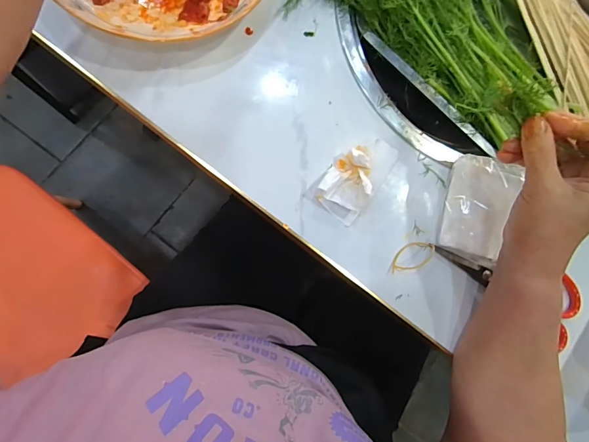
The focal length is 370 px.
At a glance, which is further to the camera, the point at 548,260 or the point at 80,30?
the point at 80,30

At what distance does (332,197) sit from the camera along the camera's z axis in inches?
14.49

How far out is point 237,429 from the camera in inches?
9.36

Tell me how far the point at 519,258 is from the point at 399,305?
0.120 m

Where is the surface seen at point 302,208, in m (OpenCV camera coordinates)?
(0.008, -0.013, 0.374)

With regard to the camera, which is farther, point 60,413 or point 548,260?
point 548,260

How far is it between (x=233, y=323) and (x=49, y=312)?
1.045 ft

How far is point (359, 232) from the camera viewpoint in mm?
380

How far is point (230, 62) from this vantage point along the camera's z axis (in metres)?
0.378

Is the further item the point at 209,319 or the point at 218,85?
the point at 209,319

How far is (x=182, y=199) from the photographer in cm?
106.4

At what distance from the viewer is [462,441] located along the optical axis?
34.7cm

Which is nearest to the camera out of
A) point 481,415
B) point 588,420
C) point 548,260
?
point 548,260

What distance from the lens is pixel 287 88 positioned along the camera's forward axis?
0.385 m

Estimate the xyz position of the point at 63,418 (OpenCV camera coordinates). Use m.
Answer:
(-0.115, 0.098, 0.185)

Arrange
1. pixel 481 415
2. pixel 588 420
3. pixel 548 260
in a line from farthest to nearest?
pixel 588 420, pixel 481 415, pixel 548 260

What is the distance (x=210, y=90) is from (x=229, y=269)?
331 mm

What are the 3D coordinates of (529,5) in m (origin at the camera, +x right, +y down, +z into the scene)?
(0.279, -0.255, 0.439)

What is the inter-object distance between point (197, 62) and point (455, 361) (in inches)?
15.40

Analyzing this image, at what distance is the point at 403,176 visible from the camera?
0.393 meters

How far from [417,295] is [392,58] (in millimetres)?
260

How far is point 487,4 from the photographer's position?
0.452 metres

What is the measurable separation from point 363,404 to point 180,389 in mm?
239
